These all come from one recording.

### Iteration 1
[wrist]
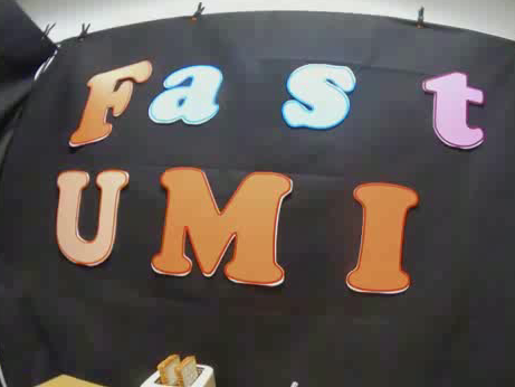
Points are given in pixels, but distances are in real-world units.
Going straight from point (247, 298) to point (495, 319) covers 0.61 meters.
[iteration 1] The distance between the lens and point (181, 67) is 1.12 meters.

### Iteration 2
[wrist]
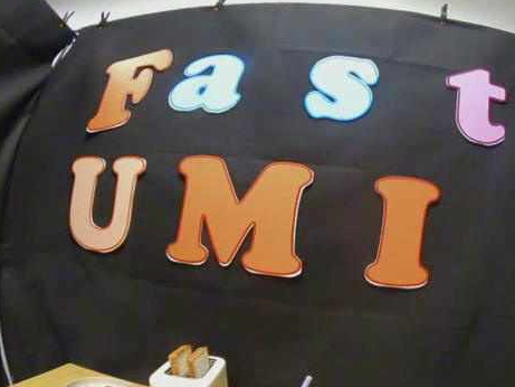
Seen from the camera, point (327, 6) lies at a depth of 1.06 meters.
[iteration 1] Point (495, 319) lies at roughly 0.68 meters from the camera.

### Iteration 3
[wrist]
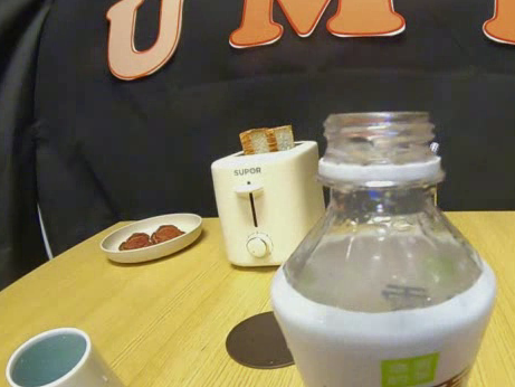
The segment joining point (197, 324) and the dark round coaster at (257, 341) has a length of 0.08 meters.
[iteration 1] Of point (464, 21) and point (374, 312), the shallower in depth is point (374, 312).
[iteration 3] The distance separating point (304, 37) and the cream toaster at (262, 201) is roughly 0.42 meters.

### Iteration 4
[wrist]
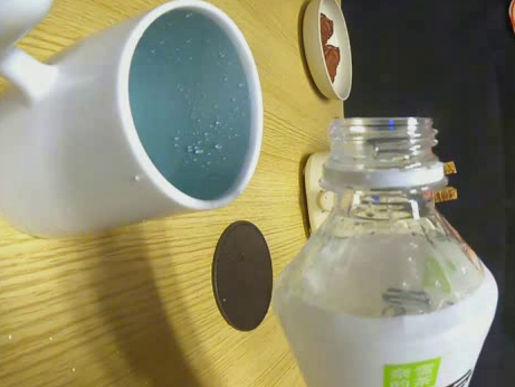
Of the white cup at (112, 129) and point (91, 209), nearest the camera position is the white cup at (112, 129).
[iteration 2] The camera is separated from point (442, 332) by 0.69 meters.

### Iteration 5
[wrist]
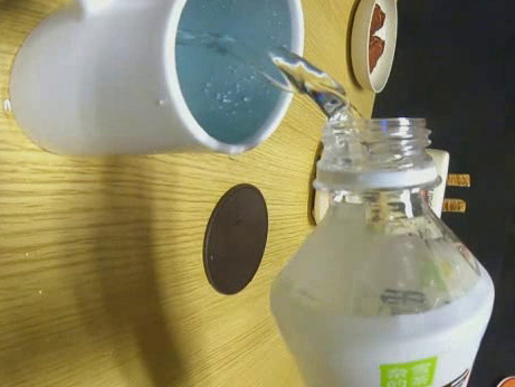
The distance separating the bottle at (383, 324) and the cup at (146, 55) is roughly 0.08 meters.
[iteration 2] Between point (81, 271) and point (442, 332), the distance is 1.03 meters.
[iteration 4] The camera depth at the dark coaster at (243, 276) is 0.29 meters.
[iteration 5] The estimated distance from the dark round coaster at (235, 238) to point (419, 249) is 0.23 meters.
